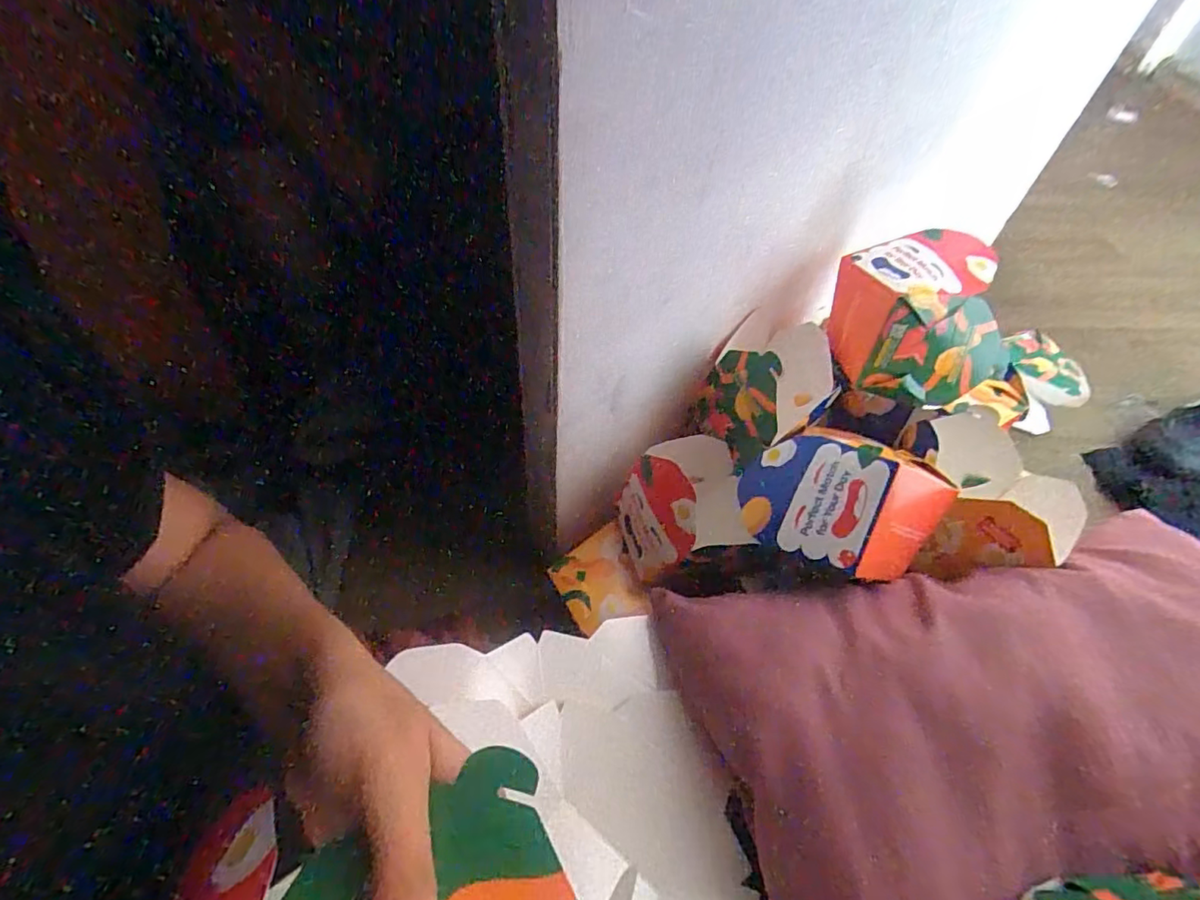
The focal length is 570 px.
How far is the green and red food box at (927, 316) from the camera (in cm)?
50.3
